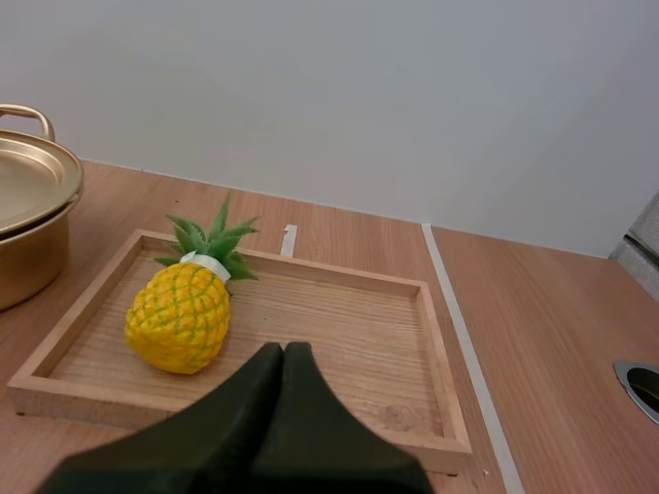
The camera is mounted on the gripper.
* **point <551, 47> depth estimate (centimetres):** 39
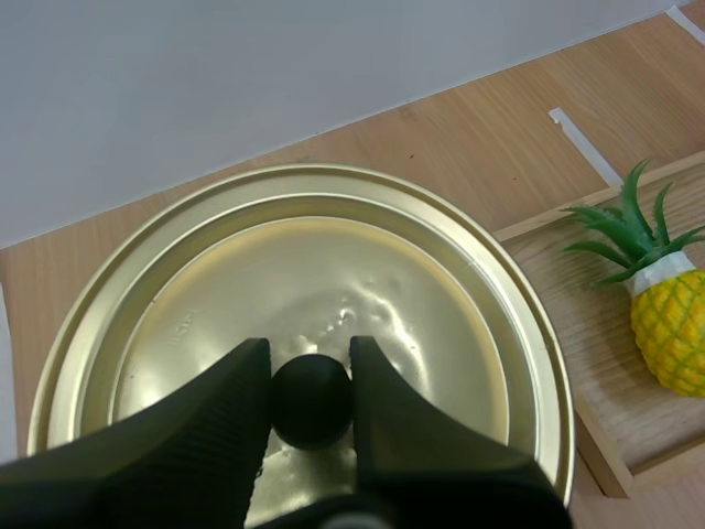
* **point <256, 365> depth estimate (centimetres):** 11
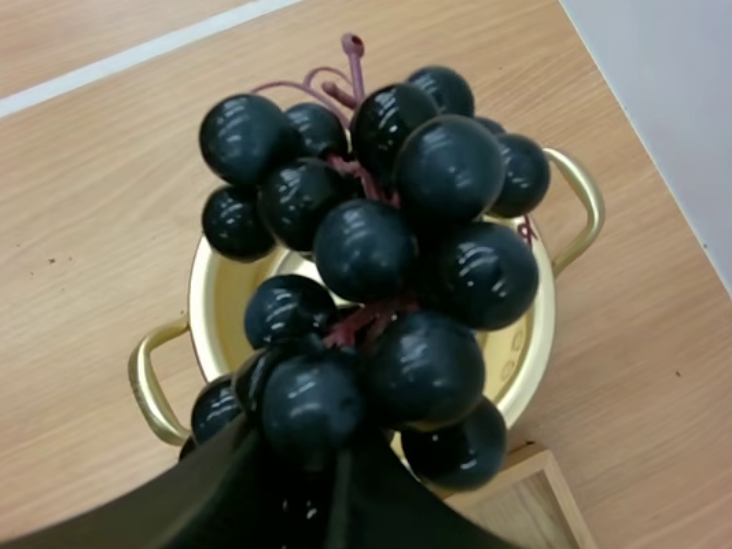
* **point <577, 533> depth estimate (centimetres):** 27
